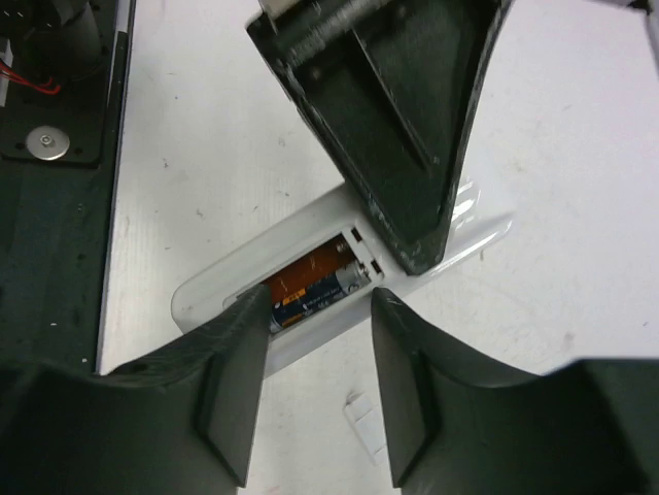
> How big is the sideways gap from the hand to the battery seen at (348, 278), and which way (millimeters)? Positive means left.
-11
